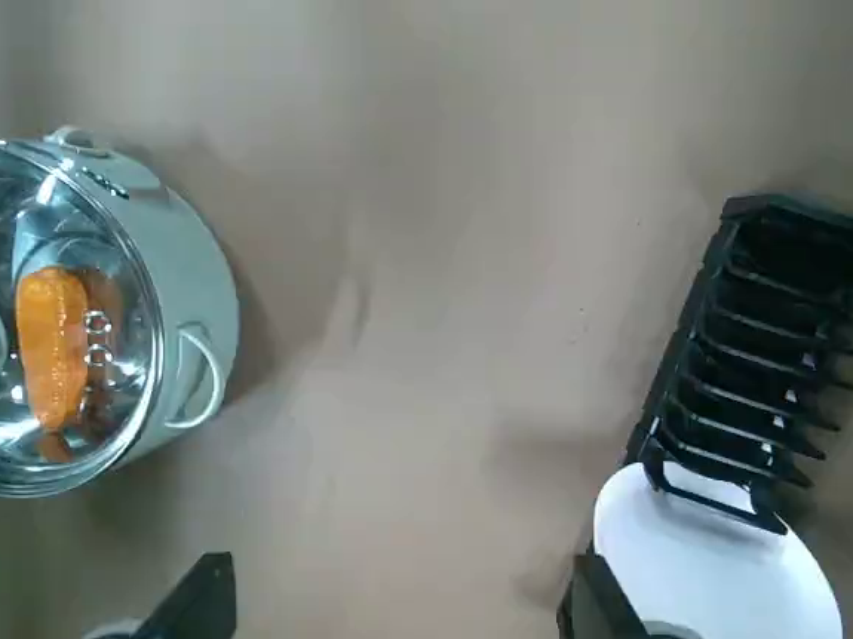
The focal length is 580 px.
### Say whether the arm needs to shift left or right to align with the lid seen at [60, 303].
Left.

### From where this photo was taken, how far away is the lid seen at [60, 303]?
Roughly 432 millimeters.

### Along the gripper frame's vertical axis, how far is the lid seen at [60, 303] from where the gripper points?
64 millimeters up.

